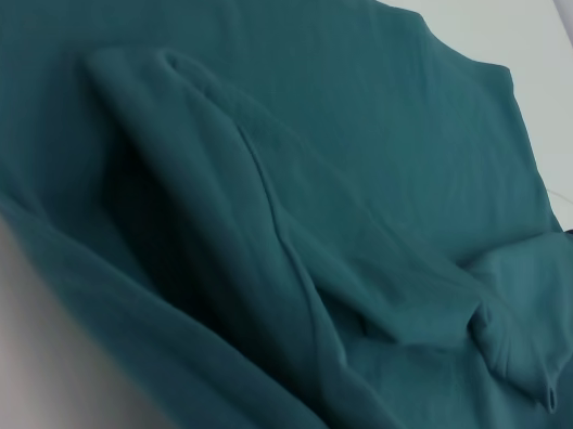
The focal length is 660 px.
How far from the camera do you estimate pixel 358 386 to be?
286mm

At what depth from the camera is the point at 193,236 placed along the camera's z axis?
0.915ft

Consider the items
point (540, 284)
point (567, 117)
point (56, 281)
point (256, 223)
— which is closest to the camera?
point (56, 281)

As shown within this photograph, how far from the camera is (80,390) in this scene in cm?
22.0

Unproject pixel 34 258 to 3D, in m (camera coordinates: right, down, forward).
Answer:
(-0.086, 0.015, 0.228)

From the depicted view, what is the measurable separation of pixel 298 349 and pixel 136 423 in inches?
3.07

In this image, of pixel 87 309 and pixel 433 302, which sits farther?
pixel 433 302

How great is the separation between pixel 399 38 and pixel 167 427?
38.0 centimetres

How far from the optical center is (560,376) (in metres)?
0.46

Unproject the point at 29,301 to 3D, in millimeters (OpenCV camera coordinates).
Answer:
(-85, 29, 221)

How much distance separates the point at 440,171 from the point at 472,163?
5.9 cm

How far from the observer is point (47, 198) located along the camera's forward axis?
24.3cm

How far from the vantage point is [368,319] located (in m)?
0.34

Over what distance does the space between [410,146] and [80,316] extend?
0.29m

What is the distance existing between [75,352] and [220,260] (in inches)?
2.87

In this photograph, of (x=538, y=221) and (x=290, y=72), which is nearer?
(x=290, y=72)

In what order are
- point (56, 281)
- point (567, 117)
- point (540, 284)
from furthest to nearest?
point (567, 117) > point (540, 284) > point (56, 281)

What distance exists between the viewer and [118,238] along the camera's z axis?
10.15 inches

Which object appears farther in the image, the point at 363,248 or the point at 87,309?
the point at 363,248

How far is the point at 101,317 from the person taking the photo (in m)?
0.23

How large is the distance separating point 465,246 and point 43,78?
0.978 ft

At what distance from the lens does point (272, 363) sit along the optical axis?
28.1 cm

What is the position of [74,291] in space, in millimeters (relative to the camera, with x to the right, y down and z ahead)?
(-74, 27, 232)
